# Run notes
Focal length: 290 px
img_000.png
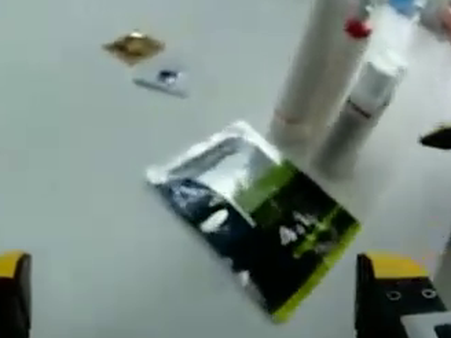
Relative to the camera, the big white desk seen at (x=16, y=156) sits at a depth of 221 millimetres.
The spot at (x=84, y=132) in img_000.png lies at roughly 256 millimetres from the camera.
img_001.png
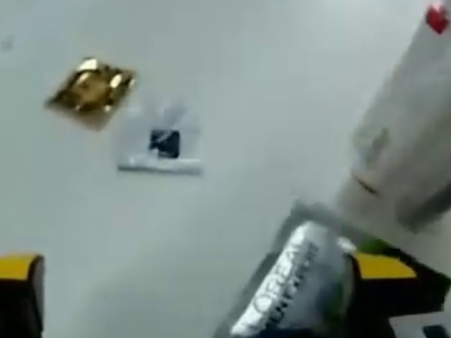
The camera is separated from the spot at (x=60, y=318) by 140 millimetres.
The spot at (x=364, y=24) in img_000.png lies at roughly 229 millimetres from the camera.
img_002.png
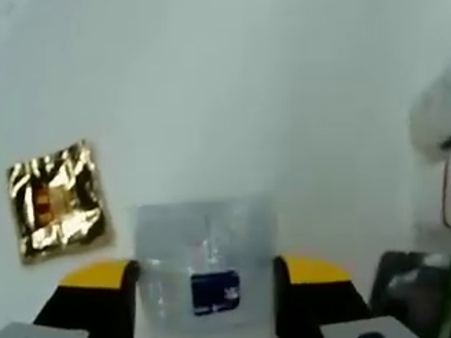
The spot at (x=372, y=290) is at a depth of 144 millimetres.
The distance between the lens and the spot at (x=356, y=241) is 152 millimetres.
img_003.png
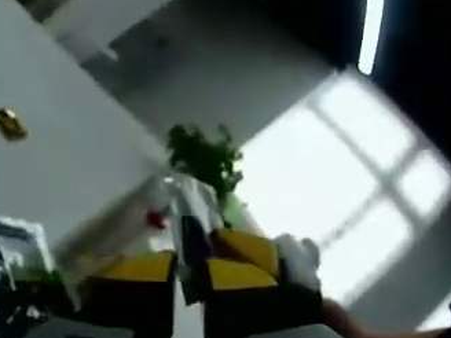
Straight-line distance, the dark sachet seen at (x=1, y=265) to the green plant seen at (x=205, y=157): 925 millimetres.
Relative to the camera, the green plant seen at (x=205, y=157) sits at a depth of 1117 millimetres.
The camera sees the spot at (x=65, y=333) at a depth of 55 millimetres.
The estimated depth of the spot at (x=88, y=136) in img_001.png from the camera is 203 millimetres.
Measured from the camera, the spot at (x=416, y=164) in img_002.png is 165 millimetres away.
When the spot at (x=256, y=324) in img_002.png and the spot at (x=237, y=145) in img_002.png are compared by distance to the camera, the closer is the spot at (x=256, y=324) in img_002.png.
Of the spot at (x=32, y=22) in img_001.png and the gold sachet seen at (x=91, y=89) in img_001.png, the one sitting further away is the spot at (x=32, y=22) in img_001.png.
